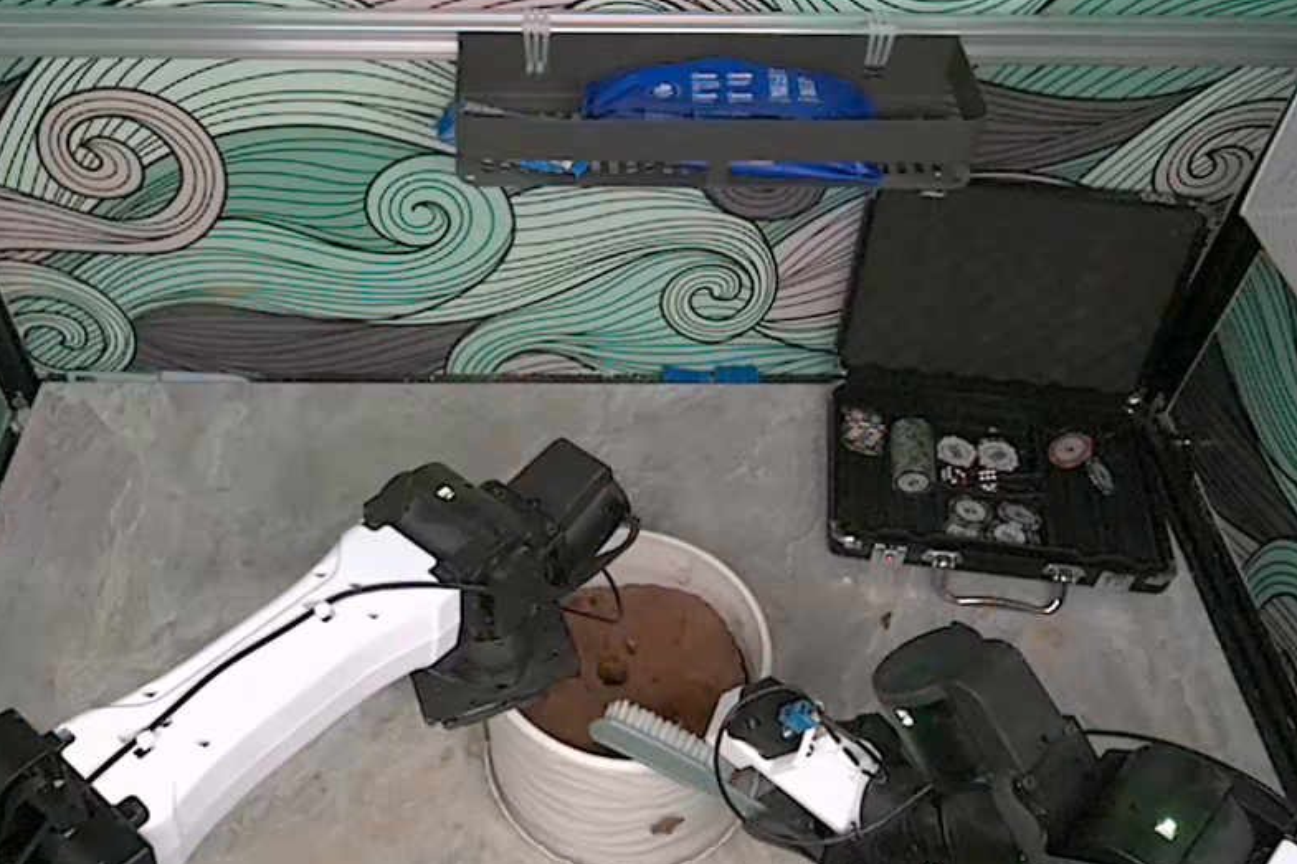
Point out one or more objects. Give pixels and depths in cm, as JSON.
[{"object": "blue item in tray", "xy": [762, 90], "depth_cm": 94.0}, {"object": "open black tool case", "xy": [995, 435], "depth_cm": 117.7}]
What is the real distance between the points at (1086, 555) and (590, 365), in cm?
51.4
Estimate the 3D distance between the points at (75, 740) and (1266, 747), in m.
0.93
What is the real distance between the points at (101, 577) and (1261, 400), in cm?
107.5
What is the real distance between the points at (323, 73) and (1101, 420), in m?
0.79
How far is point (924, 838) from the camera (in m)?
0.59
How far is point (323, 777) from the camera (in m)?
0.95
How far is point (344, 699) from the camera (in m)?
0.53
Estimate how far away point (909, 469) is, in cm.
111.0
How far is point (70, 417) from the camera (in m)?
1.21
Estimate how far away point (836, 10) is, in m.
0.97
